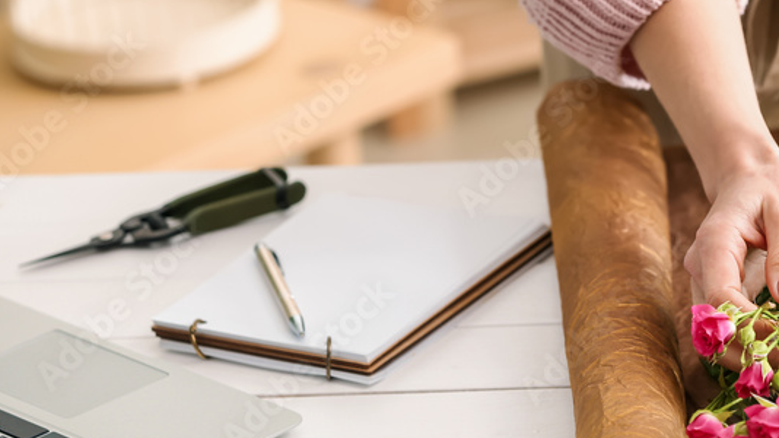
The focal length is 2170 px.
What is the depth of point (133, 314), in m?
1.280
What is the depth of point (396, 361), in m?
1.238
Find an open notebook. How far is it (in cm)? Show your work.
Location: (353, 285)
Endpoints: (161, 337), (549, 232)
Size in pixels = √((549 - 161)² + (337 - 232)²) = 402 px
Actual size ≈ 23.9 cm
Depth = focal length · actual size / size in pixels = 2170 · 23.9 / 402 = 129.0 cm
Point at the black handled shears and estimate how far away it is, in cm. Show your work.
Location: (196, 212)
Endpoints: (21, 264), (301, 183)
Size in pixels = √((301 - 21)² + (264 - 183)²) = 291 px
Actual size ≈ 18.4 cm
Depth = focal length · actual size / size in pixels = 2170 · 18.4 / 291 = 137.2 cm
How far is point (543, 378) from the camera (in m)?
1.227
